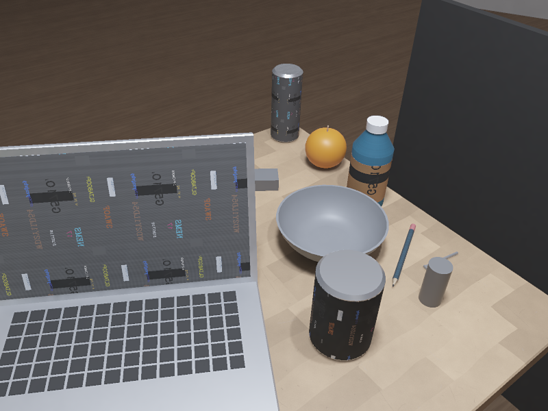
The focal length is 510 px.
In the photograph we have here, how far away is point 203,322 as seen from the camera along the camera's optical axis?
0.600m

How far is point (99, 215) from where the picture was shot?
0.582 meters

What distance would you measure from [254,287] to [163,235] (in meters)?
0.133

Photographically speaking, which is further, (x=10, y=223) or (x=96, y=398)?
(x=10, y=223)

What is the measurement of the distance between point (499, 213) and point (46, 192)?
917 millimetres

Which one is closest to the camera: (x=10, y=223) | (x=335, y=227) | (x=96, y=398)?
(x=96, y=398)

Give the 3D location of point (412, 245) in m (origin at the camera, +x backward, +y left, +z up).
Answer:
(-0.733, -0.199, -0.058)

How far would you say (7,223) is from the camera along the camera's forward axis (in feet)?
1.867

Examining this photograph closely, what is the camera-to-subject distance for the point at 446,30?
3.442 feet

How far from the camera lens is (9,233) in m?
0.575

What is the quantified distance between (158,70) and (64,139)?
0.766 metres

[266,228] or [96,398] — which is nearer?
[96,398]

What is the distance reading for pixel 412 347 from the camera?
59.7 cm

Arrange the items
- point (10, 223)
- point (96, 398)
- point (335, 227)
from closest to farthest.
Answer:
1. point (96, 398)
2. point (10, 223)
3. point (335, 227)

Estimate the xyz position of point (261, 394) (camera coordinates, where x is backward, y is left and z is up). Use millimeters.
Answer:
(-531, 13, -197)

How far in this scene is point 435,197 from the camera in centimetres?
124.0

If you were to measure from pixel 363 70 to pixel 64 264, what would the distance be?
2.477m

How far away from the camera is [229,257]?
633mm

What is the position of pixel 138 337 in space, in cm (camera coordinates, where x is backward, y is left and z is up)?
(-58.3, 15.6, -15.1)

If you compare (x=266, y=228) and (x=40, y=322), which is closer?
(x=40, y=322)

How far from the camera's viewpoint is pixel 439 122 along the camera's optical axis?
114.8cm

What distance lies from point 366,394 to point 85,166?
0.390 meters

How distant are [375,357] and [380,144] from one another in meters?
0.300
